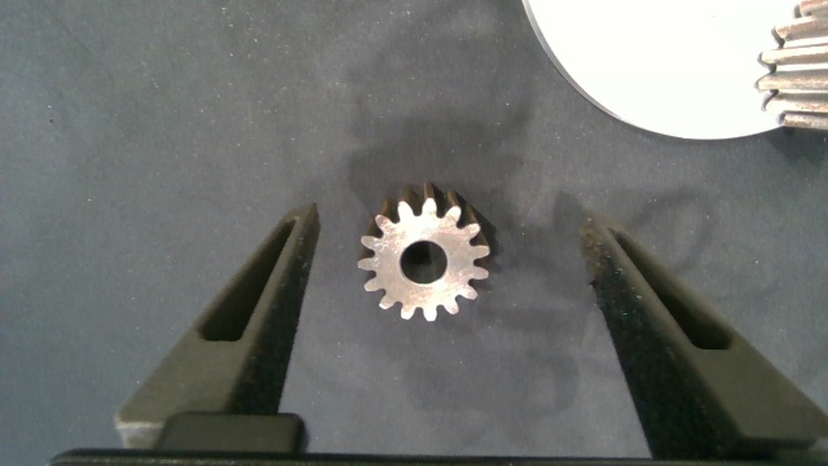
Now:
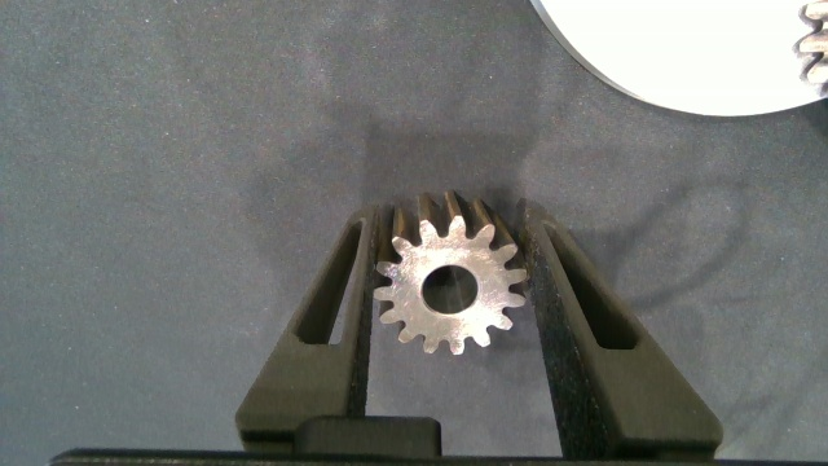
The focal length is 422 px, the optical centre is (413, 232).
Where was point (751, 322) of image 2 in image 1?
[732, 320]
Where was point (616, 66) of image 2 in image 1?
[610, 97]
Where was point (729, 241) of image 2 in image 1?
[709, 246]
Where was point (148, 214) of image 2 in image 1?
[218, 210]
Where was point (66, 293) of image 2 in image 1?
[143, 276]
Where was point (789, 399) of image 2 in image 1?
hidden
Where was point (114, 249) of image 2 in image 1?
[187, 239]
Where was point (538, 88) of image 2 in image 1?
[546, 114]
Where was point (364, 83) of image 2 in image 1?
[403, 107]
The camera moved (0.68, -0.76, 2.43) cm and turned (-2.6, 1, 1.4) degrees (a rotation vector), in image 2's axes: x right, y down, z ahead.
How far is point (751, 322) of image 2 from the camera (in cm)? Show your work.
In image 1: (732, 320)
Lens distortion: small
With the camera's turn undone = (732, 320) rotated by (2.6, -1, -1.4) degrees = (720, 292)
Parallax in x = 720 − 751 = -31 px
Pixels from centre = 720 − 413 = 307 px
Depth = (focal length × move right − pixels from centre × move ahead) ÷ parallax = (422 × 0.68 − 307 × 2.43) ÷ (-31) = (286.96 − 746.01) ÷ (-31) = -459.05 ÷ (-31) = 14.8 cm
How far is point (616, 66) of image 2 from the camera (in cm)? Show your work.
In image 1: (610, 97)
Lens distortion: small
With the camera's turn undone = (610, 97) rotated by (2.6, -1, -1.4) degrees = (601, 72)
Parallax in x = 601 − 616 = -15 px
Pixels from centre = 601 − 413 = 188 px
Depth = (focal length × move right − pixels from centre × move ahead) ÷ parallax = (422 × 0.68 − 188 × 2.43) ÷ (-15) = (286.96 − 456.84) ÷ (-15) = -169.88 ÷ (-15) = 11.3 cm
